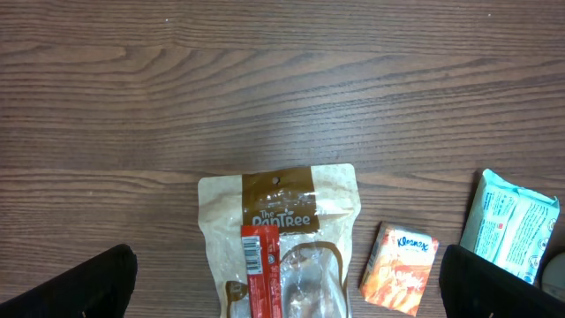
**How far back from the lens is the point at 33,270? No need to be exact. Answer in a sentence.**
The depth of the point at 33,270 is 283 mm.

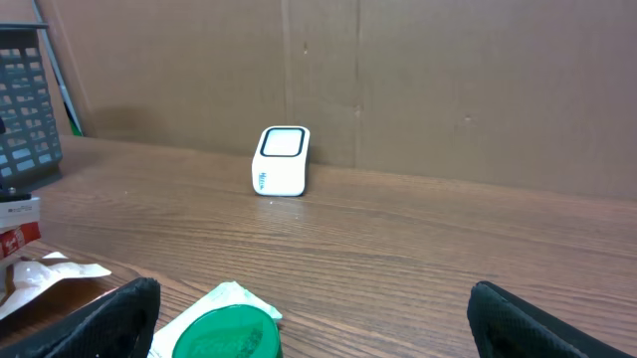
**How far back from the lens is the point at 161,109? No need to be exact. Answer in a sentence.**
The depth of the point at 161,109 is 796 mm.

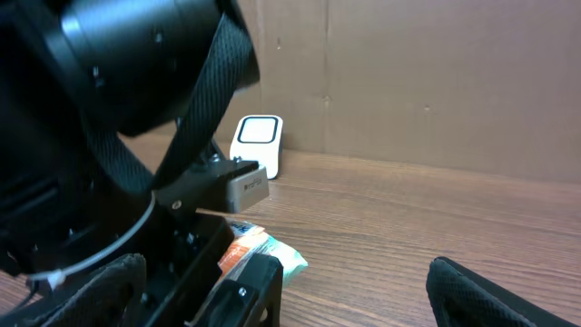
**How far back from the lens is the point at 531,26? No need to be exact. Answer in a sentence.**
The depth of the point at 531,26 is 444 mm.

